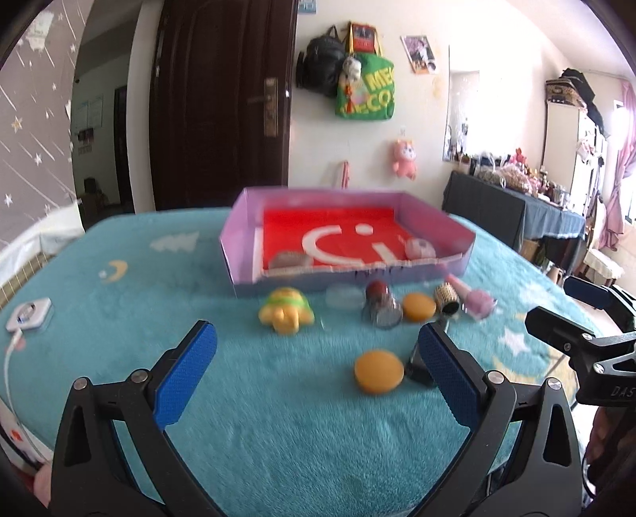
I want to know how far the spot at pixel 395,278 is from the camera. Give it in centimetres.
Its depth is about 26.9 cm.
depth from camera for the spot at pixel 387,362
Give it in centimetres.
It's about 16.5 cm away.
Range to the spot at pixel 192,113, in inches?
The spot at pixel 192,113 sits about 36.3 in away.
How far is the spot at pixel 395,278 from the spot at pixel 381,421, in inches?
Close to 6.5 in.
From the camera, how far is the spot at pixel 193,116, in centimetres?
I'd say 92.9 cm.
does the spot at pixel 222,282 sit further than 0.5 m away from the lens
No
